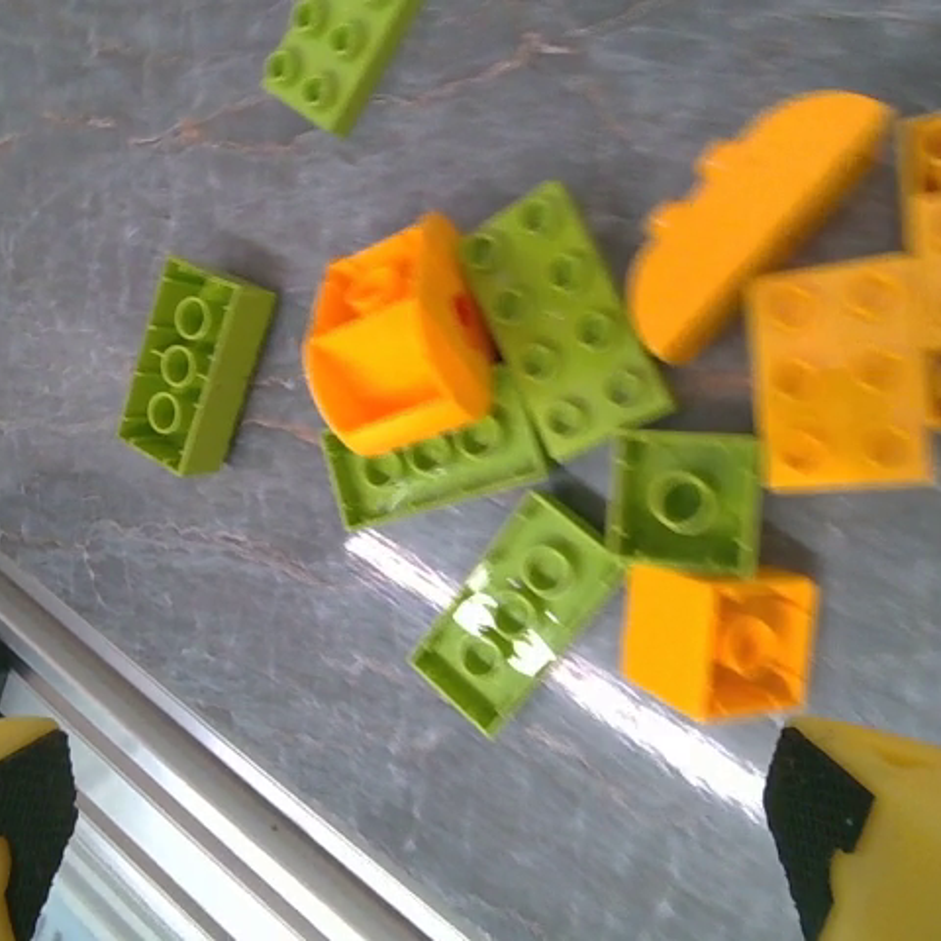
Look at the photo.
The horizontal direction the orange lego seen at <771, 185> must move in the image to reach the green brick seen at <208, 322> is left.
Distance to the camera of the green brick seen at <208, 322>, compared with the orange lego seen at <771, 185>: farther.
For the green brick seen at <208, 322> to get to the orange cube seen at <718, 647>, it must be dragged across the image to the right.
